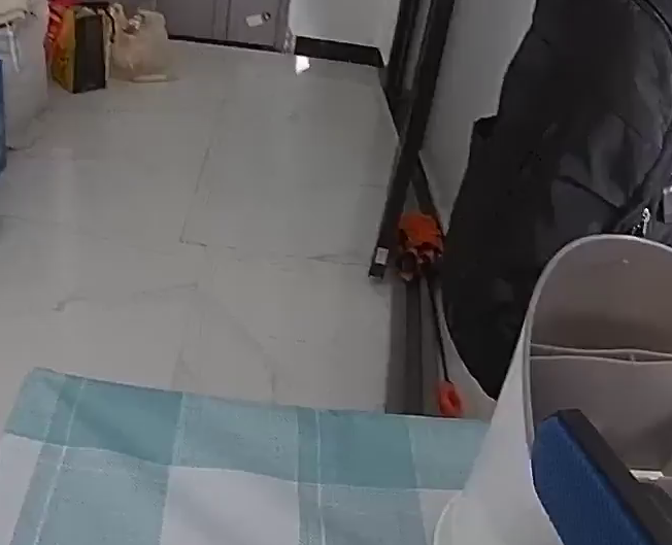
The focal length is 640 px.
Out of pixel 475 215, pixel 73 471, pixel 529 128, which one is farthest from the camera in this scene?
pixel 475 215

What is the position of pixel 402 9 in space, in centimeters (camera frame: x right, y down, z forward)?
(25.3, -92.3, 211.3)

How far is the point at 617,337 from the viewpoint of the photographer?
0.909 feet

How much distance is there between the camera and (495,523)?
0.804 ft

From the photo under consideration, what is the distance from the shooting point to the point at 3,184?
1.250m

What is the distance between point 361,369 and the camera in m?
1.024

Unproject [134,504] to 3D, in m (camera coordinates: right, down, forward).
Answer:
(-0.100, 0.120, 0.297)

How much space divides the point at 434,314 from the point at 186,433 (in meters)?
0.828

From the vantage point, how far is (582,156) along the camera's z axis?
472 millimetres

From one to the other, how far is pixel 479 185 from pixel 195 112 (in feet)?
4.151

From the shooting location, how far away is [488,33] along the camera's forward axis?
1.160m

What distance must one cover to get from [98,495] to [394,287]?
3.120ft

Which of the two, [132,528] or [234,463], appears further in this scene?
[234,463]

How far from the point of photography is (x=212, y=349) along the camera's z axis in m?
0.999

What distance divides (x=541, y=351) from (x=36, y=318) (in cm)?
91.6

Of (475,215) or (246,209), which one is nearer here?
(475,215)

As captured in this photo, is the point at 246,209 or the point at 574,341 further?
the point at 246,209

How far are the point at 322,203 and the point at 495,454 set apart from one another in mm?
1216

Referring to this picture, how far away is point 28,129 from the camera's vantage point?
4.598ft

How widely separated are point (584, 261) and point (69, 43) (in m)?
1.762

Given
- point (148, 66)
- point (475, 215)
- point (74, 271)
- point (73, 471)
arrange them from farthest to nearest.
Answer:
1. point (148, 66)
2. point (74, 271)
3. point (475, 215)
4. point (73, 471)

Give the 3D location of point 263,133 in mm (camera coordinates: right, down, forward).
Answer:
(-196, -380, 1703)

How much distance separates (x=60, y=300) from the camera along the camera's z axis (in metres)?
1.010
